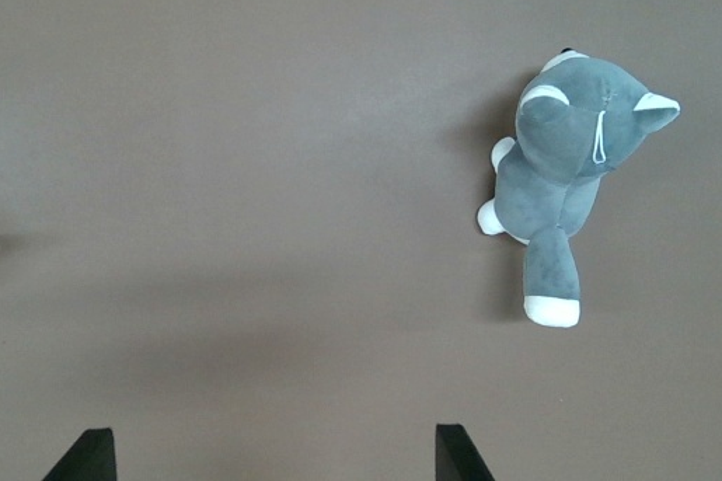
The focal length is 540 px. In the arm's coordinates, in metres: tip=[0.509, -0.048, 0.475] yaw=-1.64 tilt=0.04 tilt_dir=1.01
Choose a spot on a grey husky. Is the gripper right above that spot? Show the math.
Grey husky: at (568, 178)
Where the gripper would land: (314, 247)
Error right in the picture ~ 0.246 m
Error up in the picture ~ 0.077 m
Picture right, in the arm's axes = (cos(yaw), sin(yaw)) = (cos(-1.64), sin(-1.64)) = (-0.069, -0.998)
Picture up, in the arm's axes = (-sin(yaw), cos(yaw)) = (0.998, -0.069)
Move = error right * picture right + error up * picture up = 0.246 * (-0.069, -0.998) + 0.077 * (0.998, -0.069) = (0.060, -0.251) m
Goal = tip + move = (0.509, -0.048) + (0.060, -0.251) = (0.569, -0.299) m
Distance to move = sqrt(0.060**2 + (-0.251)**2) = 0.258 m
Lined up (within 0.02 m)? 0.258 >= 0.02, so no
